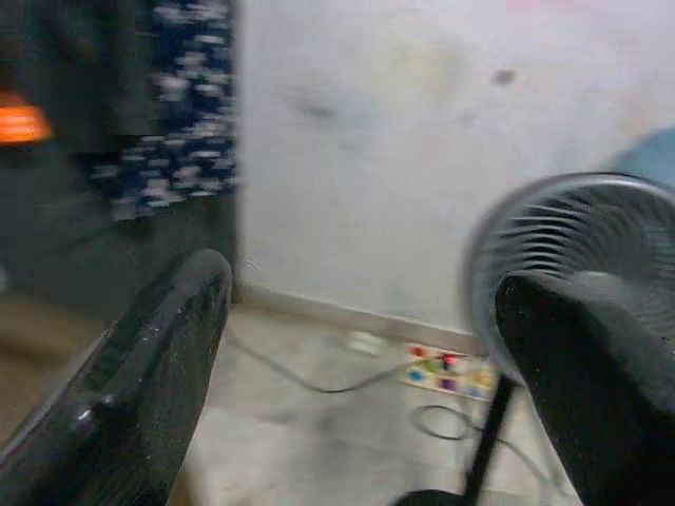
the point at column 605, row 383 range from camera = 64 mm.
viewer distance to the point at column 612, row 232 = 454 mm.
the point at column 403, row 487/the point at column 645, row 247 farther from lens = The point at column 403, row 487.
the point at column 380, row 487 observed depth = 912 mm.
